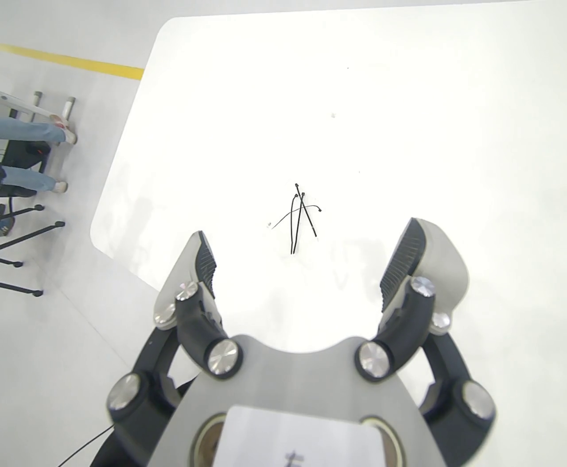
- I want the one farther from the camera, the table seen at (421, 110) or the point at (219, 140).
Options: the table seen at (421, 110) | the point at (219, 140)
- the point at (219, 140)
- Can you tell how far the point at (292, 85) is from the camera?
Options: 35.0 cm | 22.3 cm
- 35.0 cm
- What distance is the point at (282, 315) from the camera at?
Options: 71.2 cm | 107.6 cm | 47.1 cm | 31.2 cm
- 31.2 cm
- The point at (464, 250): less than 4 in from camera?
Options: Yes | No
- No
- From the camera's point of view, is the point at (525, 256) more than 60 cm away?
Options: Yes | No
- No
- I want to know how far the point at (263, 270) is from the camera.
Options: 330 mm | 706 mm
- 330 mm
